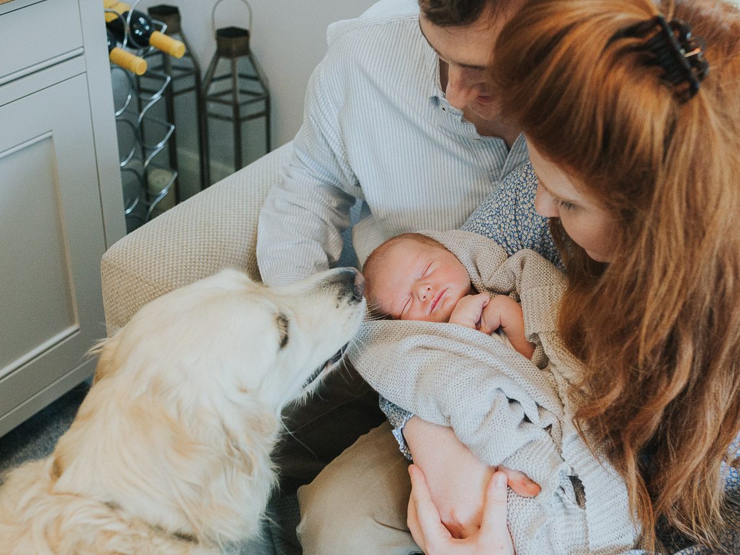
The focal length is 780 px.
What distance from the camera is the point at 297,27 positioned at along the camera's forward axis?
219 centimetres

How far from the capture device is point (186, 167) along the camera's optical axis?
260cm

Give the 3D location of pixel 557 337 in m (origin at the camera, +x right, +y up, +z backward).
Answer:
(0.26, -0.08, -1.07)

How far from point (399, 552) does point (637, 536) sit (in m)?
0.32

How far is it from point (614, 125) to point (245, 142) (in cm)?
186

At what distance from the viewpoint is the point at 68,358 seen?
1.86 metres

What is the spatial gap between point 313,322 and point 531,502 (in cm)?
37

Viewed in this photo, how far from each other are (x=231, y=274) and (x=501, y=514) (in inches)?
18.8

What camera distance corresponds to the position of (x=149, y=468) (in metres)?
0.87

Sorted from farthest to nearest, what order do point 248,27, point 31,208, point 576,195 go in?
point 248,27, point 31,208, point 576,195

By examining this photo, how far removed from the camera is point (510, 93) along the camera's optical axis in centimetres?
82

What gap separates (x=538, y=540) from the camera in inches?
37.6

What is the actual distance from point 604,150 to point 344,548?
2.09 ft

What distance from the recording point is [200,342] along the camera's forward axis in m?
0.92

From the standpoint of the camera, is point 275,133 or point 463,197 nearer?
point 463,197

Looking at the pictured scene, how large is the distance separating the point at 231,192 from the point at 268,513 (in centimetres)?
58

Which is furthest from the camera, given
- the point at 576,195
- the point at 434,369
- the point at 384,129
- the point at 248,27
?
the point at 248,27

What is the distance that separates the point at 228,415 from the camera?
3.03 ft

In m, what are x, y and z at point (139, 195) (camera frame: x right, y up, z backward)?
(-0.74, 0.26, -2.53)

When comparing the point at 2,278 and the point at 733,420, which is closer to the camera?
the point at 733,420

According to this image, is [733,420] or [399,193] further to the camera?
[399,193]

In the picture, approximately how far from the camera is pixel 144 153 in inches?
98.3

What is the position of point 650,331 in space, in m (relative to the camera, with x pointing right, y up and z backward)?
(0.30, -0.06, -0.83)
